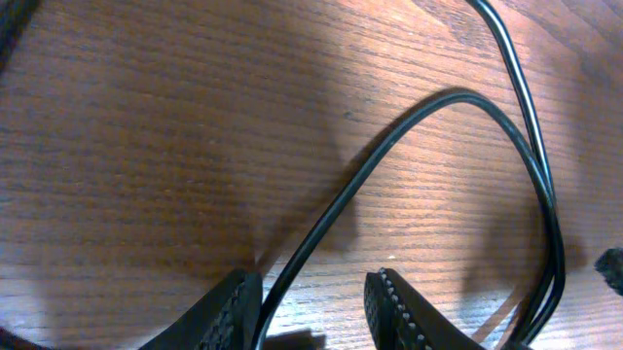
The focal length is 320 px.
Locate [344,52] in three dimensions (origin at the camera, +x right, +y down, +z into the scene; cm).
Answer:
(1.0, -3.9, 10.1)

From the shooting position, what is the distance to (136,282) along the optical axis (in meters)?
0.086

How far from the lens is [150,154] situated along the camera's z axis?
84mm

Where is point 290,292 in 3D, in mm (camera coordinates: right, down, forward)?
(-8, 39, 105)

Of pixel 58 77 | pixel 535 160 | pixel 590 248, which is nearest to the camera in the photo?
pixel 58 77

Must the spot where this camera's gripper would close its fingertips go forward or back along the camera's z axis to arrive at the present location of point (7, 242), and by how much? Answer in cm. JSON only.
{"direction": "back", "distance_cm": 2.1}

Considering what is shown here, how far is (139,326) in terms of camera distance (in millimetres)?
88

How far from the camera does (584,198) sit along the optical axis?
0.162 metres

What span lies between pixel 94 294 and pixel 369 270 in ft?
0.279

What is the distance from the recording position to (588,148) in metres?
0.158

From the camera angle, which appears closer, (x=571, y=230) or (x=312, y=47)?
(x=312, y=47)

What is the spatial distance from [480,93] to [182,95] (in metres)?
0.110

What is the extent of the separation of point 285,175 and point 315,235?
22mm

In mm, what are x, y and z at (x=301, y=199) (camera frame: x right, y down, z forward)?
(-4, 8, 102)

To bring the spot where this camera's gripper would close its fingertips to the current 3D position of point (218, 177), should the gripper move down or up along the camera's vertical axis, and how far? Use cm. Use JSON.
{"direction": "up", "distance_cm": 3.3}

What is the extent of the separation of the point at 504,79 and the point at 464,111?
25mm

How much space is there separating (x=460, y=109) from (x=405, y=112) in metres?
0.027

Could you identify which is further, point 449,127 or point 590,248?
point 590,248

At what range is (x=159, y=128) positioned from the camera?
84 mm

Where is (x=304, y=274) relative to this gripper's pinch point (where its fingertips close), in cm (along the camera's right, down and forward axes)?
(-0.2, 0.0, 1.1)

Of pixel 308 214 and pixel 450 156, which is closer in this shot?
pixel 308 214

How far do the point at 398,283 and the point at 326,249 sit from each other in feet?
0.104

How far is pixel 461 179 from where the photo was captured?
0.127 meters

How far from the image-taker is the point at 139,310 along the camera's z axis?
88 mm

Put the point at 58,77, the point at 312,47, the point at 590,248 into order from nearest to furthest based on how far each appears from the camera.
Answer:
the point at 58,77 → the point at 312,47 → the point at 590,248

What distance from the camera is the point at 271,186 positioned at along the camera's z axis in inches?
3.84

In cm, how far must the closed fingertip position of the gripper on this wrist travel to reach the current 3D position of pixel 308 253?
1.2
